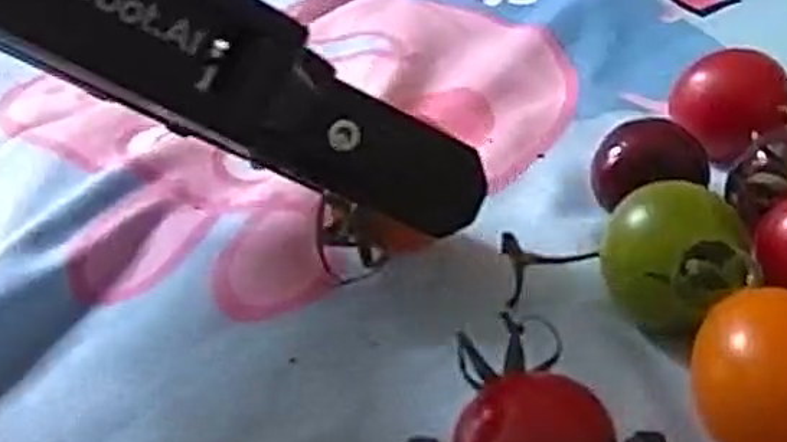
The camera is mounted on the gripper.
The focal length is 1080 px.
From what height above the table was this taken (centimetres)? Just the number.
12.8
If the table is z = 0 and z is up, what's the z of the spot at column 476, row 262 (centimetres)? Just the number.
0.0
